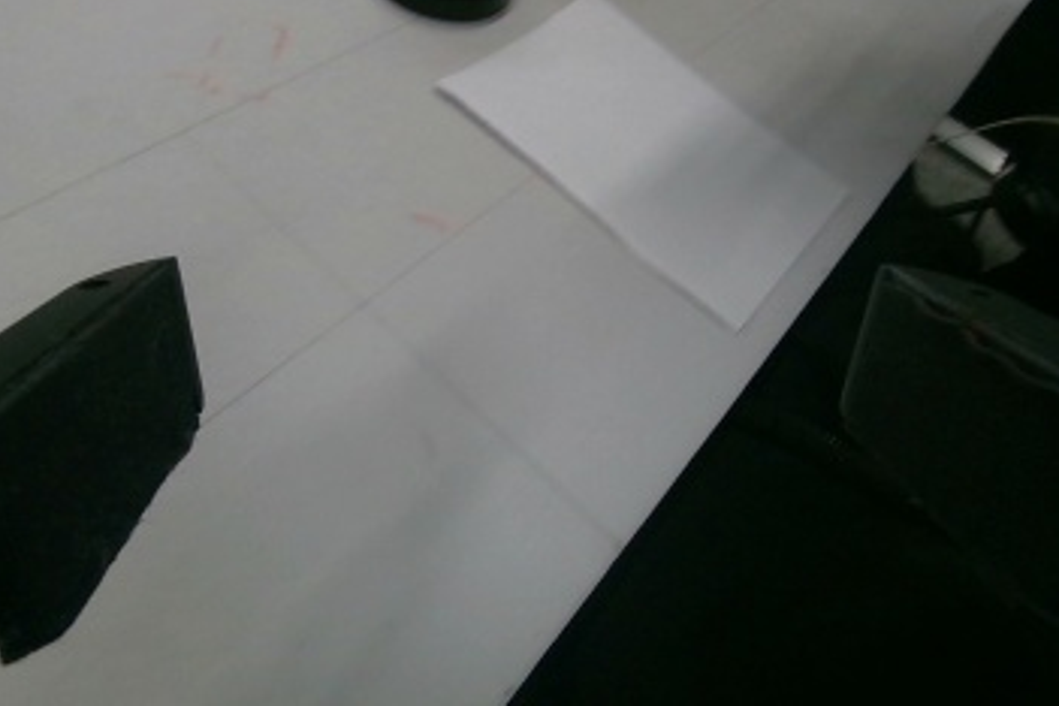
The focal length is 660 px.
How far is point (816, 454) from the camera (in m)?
0.240
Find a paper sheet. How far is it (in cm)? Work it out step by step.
Location: (644, 146)
Edges: (514, 45), (792, 261)
Span in pixels = sqrt((792 - 514)**2 + (261 - 45)**2) = 352 px
Real span ~ 14.9 cm
Depth = focal length * real span / span in pixels = 660 * 14.9 / 352 = 27.9 cm
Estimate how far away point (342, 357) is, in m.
0.197
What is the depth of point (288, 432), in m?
0.182
